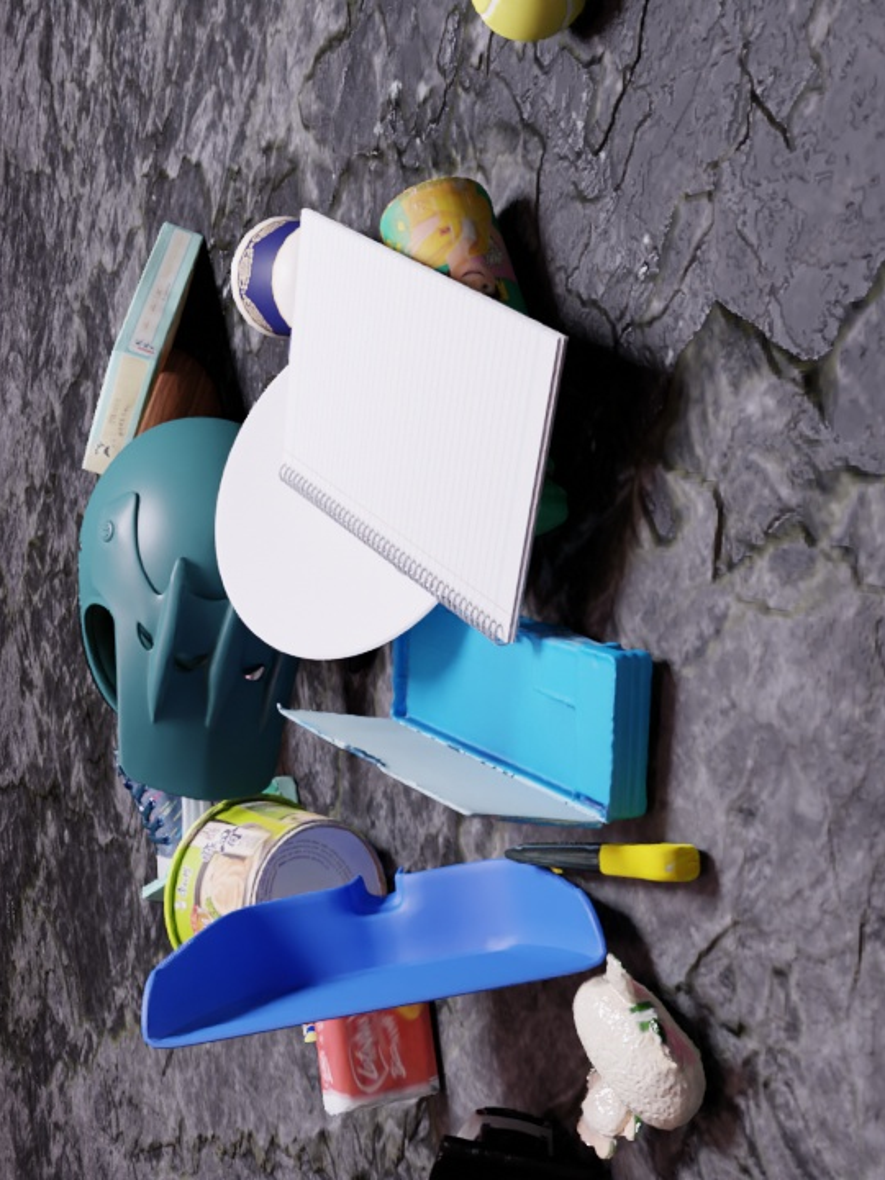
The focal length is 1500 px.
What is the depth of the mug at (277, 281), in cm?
104.6
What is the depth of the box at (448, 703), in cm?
85.7
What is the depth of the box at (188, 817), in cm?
124.4
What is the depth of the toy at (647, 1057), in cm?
76.2
